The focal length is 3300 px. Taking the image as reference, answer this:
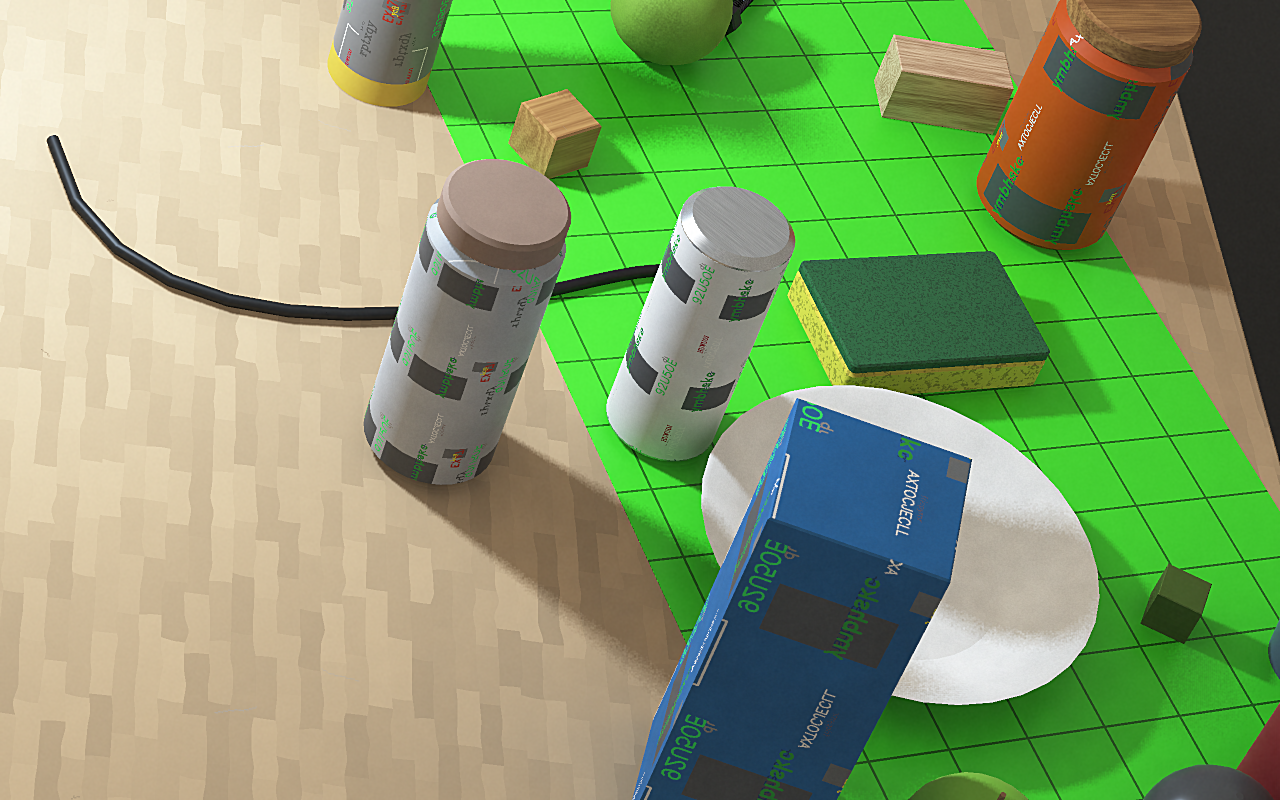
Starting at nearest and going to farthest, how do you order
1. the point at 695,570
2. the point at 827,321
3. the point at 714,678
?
the point at 714,678, the point at 695,570, the point at 827,321

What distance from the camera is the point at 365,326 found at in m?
1.546

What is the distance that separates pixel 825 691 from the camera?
1.292 metres

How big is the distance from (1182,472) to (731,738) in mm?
401

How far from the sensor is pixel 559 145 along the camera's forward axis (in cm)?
163.6

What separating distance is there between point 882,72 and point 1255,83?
1595mm

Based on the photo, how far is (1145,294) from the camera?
5.647 ft

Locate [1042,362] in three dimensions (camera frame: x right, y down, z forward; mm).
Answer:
(199, -19, 1634)

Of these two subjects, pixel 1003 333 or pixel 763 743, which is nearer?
pixel 763 743

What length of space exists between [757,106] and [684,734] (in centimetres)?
50.8

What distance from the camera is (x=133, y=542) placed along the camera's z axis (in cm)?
141.6

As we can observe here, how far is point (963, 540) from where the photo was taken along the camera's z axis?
5.087 feet

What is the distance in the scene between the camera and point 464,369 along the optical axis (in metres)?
1.428

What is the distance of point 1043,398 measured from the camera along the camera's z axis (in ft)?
5.388

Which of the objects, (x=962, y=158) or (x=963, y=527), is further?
(x=962, y=158)

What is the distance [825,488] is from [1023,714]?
0.913 ft

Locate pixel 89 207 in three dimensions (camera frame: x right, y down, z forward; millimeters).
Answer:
(-257, -90, 1541)
